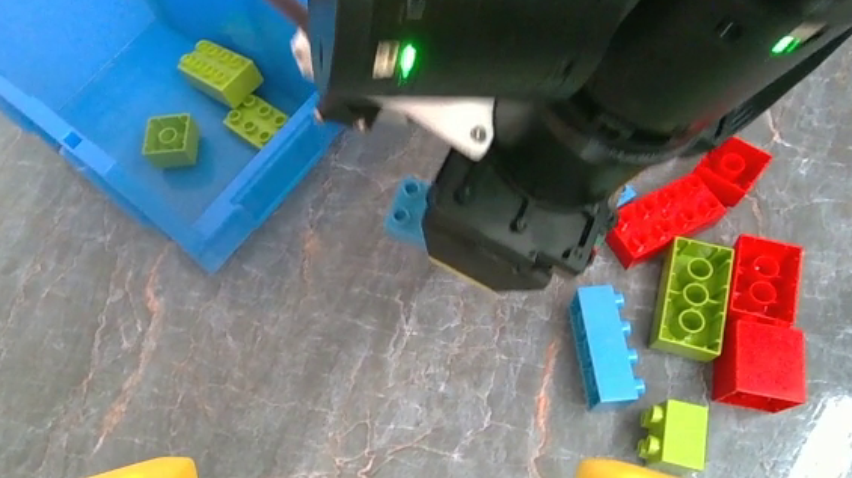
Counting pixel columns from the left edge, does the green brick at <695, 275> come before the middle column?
no
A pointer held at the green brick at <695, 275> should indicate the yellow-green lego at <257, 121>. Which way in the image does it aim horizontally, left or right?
left
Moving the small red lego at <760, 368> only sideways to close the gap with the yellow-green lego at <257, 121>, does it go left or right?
left
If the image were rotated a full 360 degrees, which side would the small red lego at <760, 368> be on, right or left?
right
